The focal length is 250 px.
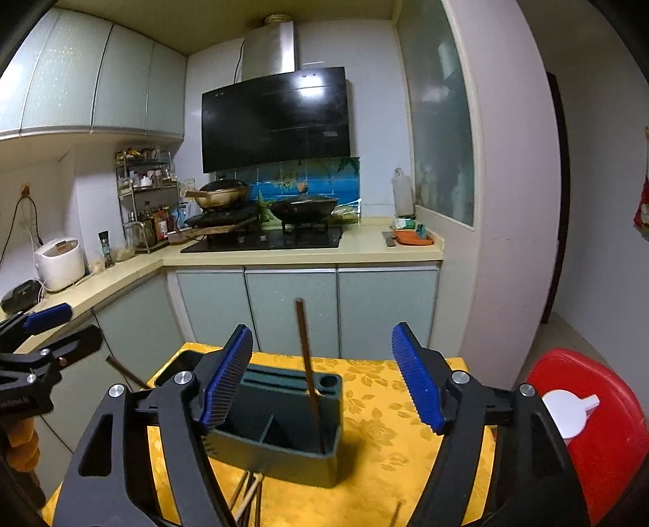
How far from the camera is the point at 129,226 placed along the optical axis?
3.557 ft

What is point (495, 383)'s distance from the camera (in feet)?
2.214

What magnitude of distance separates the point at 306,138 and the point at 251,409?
1.216 metres

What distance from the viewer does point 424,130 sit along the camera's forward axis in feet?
3.088

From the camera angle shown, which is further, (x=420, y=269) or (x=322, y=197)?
(x=322, y=197)

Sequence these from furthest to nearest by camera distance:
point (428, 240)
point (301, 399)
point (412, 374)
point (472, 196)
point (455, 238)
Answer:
point (428, 240)
point (455, 238)
point (472, 196)
point (301, 399)
point (412, 374)

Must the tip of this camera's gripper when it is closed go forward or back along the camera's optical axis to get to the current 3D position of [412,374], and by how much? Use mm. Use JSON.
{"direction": "back", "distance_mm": 42}

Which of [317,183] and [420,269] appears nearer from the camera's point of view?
[420,269]

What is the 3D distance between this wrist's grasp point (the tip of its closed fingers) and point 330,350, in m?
0.946

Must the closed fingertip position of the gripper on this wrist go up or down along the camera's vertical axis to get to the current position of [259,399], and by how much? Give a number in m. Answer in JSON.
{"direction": "down", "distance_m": 0.104}

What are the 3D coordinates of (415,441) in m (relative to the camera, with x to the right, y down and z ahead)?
(0.138, 0.259, 0.285)

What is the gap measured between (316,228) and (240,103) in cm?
83.3

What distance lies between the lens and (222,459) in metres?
0.251

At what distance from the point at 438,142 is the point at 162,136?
145.9 cm

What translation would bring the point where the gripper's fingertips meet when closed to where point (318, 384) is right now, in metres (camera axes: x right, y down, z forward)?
(-0.005, 0.080, 0.098)

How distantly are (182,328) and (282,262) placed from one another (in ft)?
2.252

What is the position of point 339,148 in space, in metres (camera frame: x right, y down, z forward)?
(0.085, -0.588, 1.149)

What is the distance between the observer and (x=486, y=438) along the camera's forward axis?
9.87 inches

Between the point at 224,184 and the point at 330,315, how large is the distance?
784mm

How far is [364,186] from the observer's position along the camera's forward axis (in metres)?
1.318

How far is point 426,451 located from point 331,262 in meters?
0.697

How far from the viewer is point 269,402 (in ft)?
0.753

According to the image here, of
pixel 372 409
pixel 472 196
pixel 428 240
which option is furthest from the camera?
pixel 428 240

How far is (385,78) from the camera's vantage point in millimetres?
1090

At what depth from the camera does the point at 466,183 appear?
59.7 centimetres

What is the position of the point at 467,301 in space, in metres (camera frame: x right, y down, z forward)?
(0.412, 0.101, 0.621)

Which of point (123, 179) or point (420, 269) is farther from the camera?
point (123, 179)
